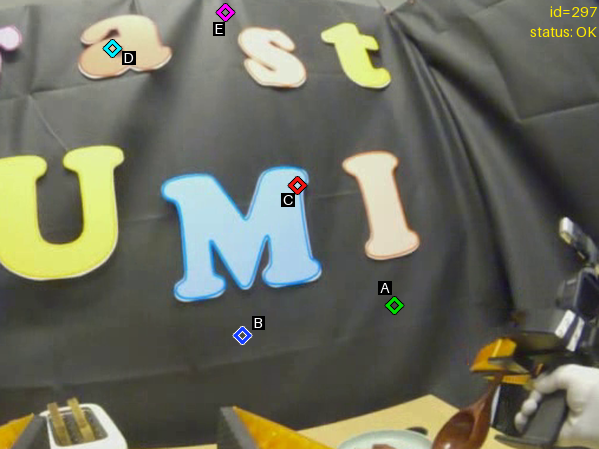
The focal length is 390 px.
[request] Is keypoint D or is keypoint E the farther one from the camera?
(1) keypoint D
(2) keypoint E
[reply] 2
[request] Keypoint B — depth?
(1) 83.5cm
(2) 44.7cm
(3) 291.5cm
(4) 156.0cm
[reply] 1
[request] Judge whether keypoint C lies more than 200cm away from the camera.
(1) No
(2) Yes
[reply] 1
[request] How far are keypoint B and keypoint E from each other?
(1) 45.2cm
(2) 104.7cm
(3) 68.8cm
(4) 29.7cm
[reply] 2
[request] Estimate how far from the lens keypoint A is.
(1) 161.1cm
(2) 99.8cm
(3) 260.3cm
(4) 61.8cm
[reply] 2
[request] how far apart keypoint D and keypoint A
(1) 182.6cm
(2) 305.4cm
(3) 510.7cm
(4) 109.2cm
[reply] 4
